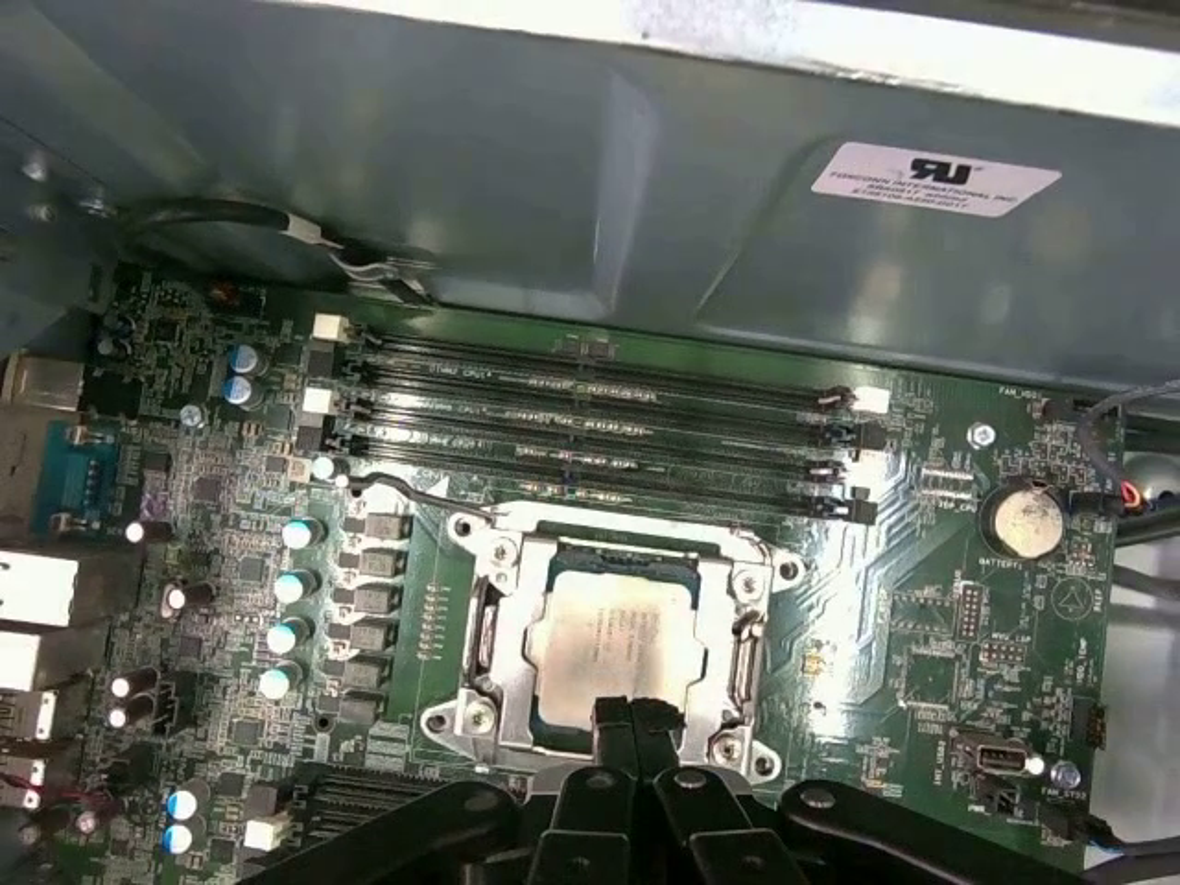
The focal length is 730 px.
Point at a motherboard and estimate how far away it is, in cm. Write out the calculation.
Position in the image: (419, 530)
Opposite edges: (109, 576), (1109, 576)
Size in the image = 1109 − 109 = 1000 px
Physical size ≈ 28.3 cm
Distance = focal length × physical size / size in the image = 730 × 28.3 / 1000 = 20.7 cm
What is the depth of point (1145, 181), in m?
0.097
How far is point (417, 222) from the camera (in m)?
0.160
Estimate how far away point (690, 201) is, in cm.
12.4
